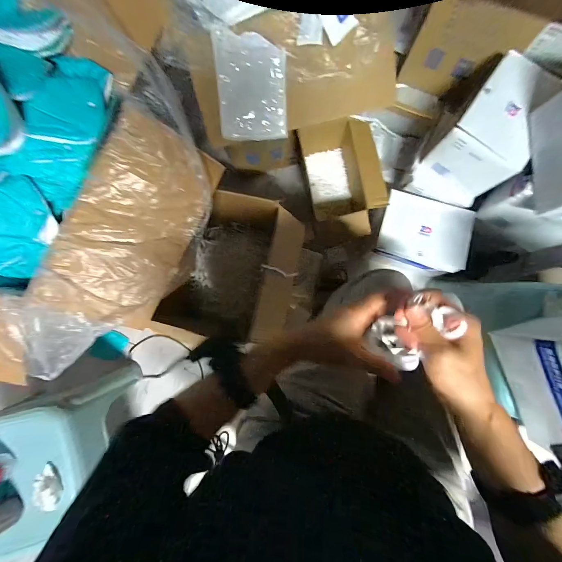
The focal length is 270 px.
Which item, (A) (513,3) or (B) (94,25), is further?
(A) (513,3)

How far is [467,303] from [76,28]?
103.6 centimetres

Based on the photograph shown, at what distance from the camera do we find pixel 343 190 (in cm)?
94.0

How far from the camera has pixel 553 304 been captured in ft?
2.00

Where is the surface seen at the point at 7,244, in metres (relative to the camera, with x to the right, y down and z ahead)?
(-0.464, -0.062, 0.460)

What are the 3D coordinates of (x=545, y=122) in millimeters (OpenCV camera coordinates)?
(588, -354, 603)

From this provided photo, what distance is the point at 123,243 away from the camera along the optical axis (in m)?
0.50

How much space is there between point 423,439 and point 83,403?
765 mm

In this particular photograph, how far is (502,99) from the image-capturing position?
2.107ft

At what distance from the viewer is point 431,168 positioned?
2.529 feet

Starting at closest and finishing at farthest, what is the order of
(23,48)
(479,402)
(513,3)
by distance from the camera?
1. (479,402)
2. (23,48)
3. (513,3)

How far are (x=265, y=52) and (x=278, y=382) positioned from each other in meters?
0.57

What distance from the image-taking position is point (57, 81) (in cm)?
44.4

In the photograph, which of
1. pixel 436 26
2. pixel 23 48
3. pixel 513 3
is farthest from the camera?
pixel 436 26

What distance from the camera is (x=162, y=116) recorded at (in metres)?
0.51

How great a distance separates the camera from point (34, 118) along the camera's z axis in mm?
424

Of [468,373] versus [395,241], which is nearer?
[468,373]

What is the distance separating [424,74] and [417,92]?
50 millimetres

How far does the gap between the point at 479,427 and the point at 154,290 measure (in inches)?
21.05

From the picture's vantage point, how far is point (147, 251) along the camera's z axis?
20.09 inches

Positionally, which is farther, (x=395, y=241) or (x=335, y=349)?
(x=395, y=241)

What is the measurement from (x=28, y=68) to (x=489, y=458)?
2.651 ft

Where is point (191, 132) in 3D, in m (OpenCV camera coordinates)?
(-0.175, -0.291, 0.530)
